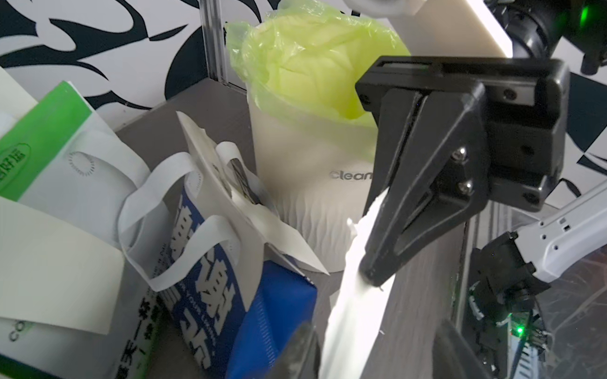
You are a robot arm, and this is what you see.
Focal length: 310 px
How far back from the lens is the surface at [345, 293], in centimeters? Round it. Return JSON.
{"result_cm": 12}

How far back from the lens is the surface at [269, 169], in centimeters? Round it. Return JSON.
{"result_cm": 40}

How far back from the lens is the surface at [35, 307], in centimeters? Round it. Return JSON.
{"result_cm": 27}

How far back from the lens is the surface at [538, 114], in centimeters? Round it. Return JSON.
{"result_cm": 12}

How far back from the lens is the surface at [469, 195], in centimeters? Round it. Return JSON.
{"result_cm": 14}

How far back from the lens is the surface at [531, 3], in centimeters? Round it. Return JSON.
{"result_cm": 16}

